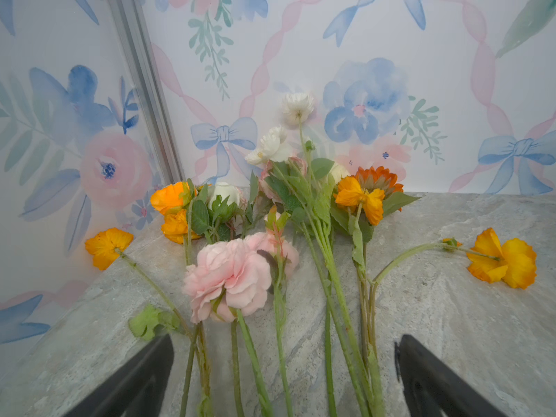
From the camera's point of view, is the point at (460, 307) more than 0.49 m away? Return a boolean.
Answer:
False
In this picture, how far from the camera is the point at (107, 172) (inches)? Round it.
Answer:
Approx. 15 in.
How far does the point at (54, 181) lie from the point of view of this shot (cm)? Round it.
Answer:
Approx. 31 cm.
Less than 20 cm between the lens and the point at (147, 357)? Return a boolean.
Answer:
True
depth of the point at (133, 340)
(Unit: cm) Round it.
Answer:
Approx. 23 cm.
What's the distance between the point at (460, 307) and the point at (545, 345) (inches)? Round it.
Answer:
Approx. 3 in.
